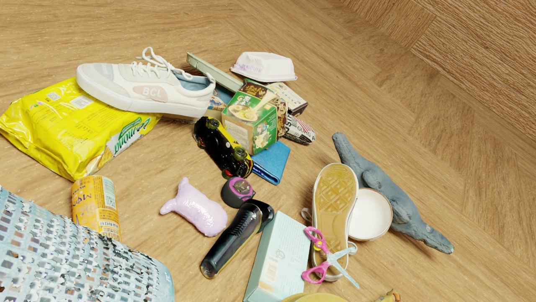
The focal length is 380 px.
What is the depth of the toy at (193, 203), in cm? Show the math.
Endpoints: (177, 191), (225, 227)
Real size ≈ 10.0 cm
Apparent size = √((225 - 177)² + (227 - 191)²) = 60 px
Distance from the camera = focal length · real size / apparent size = 380 · 10.0 / 60 = 63.3 cm
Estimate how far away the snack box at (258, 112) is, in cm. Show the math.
Endpoints: (236, 91), (283, 135)
Real size ≈ 13.1 cm
Apparent size = √((283 - 236)² + (135 - 91)²) = 64 px
Distance from the camera = focal length · real size / apparent size = 380 · 13.1 / 64 = 77.8 cm
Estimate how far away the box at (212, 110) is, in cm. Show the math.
Endpoints: (166, 119), (225, 88)
Real size ≈ 14.4 cm
Apparent size = √((225 - 166)² + (119 - 88)²) = 67 px
Distance from the camera = focal length · real size / apparent size = 380 · 14.4 / 67 = 81.7 cm
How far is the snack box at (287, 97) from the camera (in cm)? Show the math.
Endpoints: (266, 84), (302, 113)
Real size ≈ 12.6 cm
Apparent size = √((302 - 266)² + (113 - 84)²) = 46 px
Distance from the camera = focal length · real size / apparent size = 380 · 12.6 / 46 = 104.1 cm
